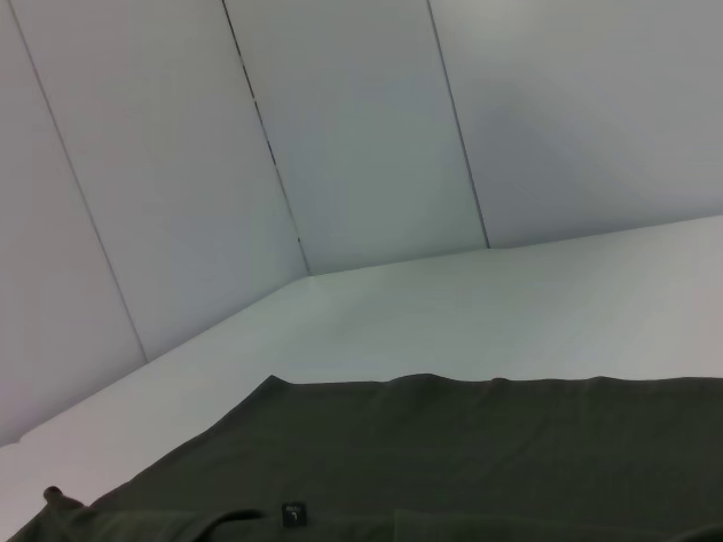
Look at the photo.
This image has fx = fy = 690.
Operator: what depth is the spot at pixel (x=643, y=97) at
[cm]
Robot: 87.4 cm
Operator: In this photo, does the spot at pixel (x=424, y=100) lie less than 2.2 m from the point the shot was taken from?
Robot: Yes
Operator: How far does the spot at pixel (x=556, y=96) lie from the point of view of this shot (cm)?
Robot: 92.8 cm
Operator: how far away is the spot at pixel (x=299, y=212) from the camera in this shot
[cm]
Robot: 126.4 cm
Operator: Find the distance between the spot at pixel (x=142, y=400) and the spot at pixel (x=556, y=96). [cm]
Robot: 65.8 cm
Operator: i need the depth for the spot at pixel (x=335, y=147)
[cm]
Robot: 116.3 cm
